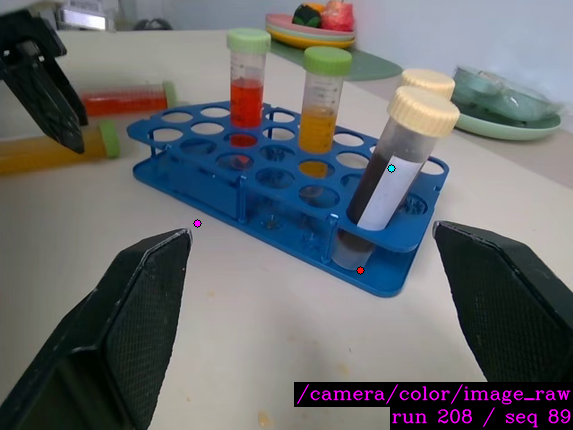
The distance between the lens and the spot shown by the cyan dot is 19.0 centimetres.
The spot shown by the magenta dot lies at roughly 27.0 centimetres from the camera.
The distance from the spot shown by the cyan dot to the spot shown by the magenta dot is 15.0 centimetres.
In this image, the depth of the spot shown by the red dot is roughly 24.2 centimetres.
